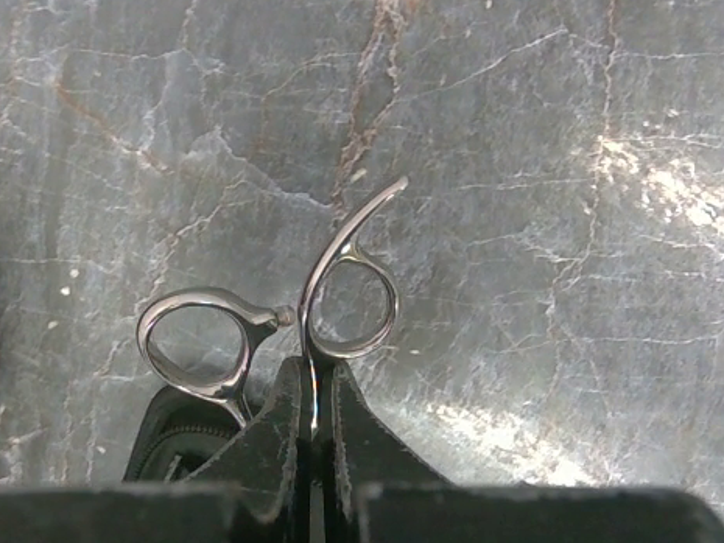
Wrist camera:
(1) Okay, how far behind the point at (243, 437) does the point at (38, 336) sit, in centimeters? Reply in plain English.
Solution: Around 10.1 cm, I think.
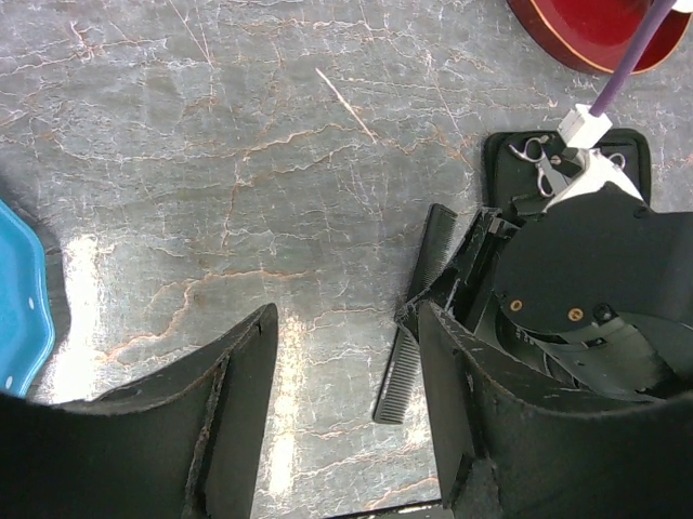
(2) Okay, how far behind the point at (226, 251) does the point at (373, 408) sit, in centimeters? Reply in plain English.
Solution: Around 4.9 cm, I think.
